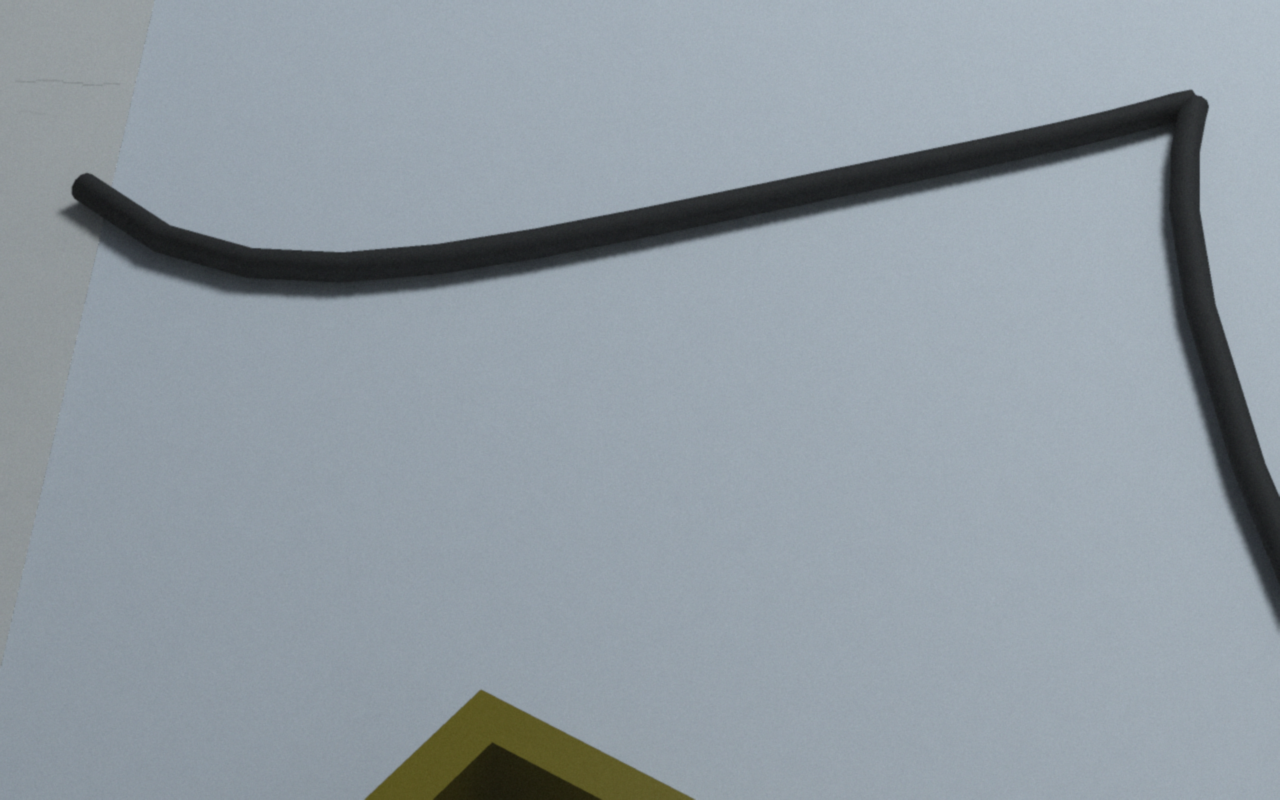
Q: If I'm looking through this camera, how far away is the spot at (1249, 478) (millimeters)?
A: 440 millimetres
Q: If I'm looking through this camera, how far away is the spot at (671, 196) (millimeters)?
A: 501 millimetres
Q: If I'm looking through this camera, how far away is the spot at (661, 201) (millimeters)?
A: 499 millimetres
